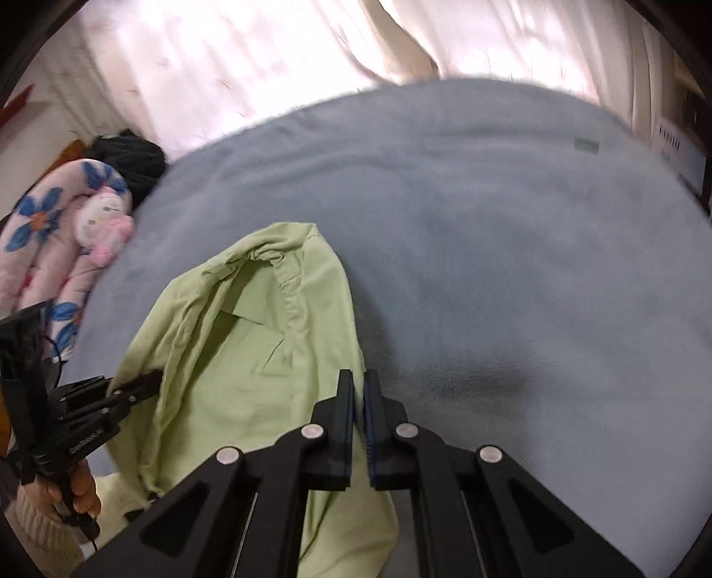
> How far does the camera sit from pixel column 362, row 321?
Approx. 20.8 centimetres
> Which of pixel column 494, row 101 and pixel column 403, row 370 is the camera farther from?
Pixel column 494, row 101
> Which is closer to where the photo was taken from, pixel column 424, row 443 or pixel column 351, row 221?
Pixel column 424, row 443
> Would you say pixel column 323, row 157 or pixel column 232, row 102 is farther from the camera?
Pixel column 232, row 102
